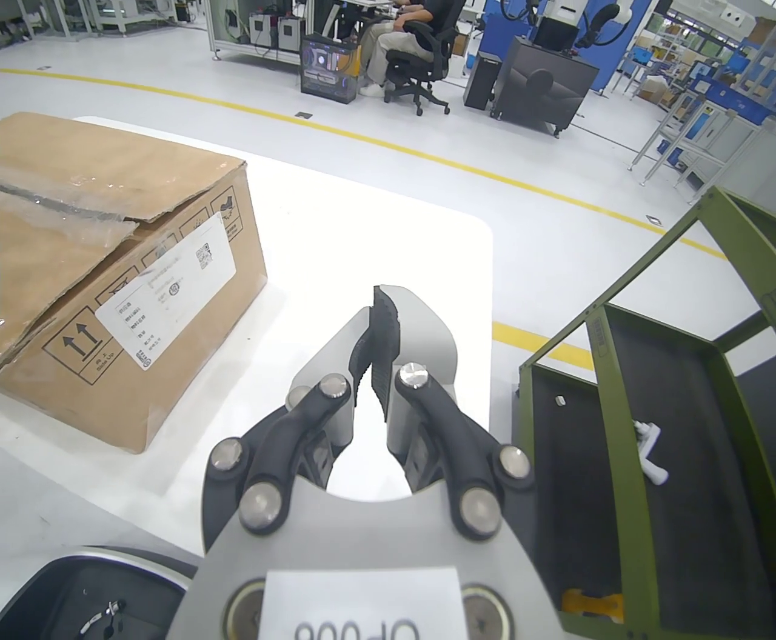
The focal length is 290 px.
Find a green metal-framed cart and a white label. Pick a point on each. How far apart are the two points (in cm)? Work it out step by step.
Green metal-framed cart: pixel (591, 512), depth ≈ 72.2 cm
White label: pixel (147, 314), depth ≈ 21.5 cm
Offset in the image plane ≈ 91.7 cm
Depth offset = 72.2 − 21.5 = 50.7 cm
Total distance = √(offset in the image plane² + depth offset²) = √(91.7² + 50.7²) = 104.8 cm
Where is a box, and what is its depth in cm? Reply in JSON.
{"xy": [133, 260], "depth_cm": 19.1}
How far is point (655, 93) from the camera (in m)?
4.634
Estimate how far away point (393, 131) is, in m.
2.267
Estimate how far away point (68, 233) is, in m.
0.180
